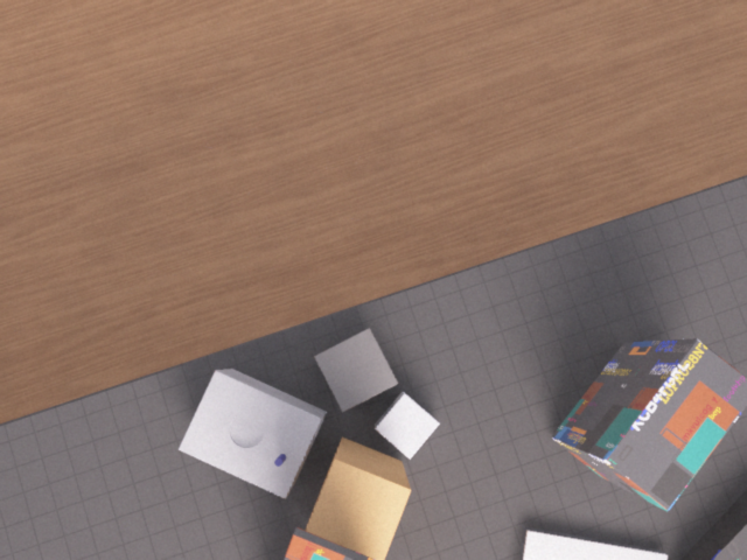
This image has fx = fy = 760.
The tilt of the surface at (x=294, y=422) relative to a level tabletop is 0°.
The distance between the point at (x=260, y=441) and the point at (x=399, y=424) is 10.4 cm.
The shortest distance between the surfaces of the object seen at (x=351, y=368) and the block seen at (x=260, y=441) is 1.3 cm.
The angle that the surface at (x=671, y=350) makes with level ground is 90°.
